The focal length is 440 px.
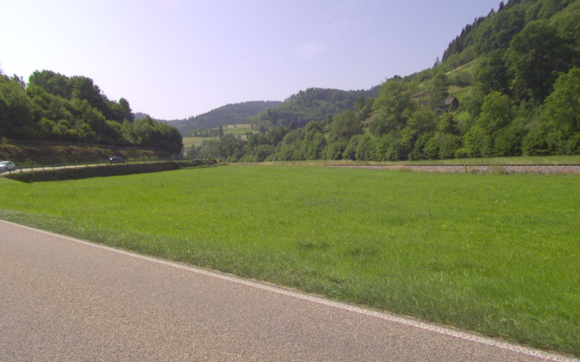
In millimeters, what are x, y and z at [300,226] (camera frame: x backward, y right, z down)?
(-14912, 366, 1464)

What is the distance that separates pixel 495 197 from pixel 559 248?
41.5 ft

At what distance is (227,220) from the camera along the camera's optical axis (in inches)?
671

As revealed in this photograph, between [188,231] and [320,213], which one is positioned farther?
[320,213]

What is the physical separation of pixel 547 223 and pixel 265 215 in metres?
10.1

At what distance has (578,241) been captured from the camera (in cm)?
1053

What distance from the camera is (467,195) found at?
2334 centimetres

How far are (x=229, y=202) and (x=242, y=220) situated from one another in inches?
367

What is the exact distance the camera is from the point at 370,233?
12.9 m

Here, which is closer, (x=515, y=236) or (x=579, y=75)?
(x=515, y=236)

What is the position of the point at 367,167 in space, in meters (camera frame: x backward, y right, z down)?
(-73.75, 13.04, -2.18)

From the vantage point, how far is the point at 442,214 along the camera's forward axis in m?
16.2

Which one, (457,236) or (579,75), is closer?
(457,236)

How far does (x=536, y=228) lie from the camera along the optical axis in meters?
12.6

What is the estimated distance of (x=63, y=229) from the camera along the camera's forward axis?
402 inches

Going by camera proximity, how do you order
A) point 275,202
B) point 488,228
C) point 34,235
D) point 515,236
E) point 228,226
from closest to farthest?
1. point 34,235
2. point 515,236
3. point 488,228
4. point 228,226
5. point 275,202

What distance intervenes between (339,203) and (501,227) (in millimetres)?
9882

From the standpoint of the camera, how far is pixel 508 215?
1518cm

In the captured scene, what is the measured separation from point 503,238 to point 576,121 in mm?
79528

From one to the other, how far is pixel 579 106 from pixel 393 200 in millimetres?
69513

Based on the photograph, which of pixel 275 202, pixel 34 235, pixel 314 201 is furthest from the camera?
pixel 275 202

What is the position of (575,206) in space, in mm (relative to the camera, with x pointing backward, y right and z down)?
(-16727, 10794, 923)

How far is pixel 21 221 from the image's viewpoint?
12.1 metres
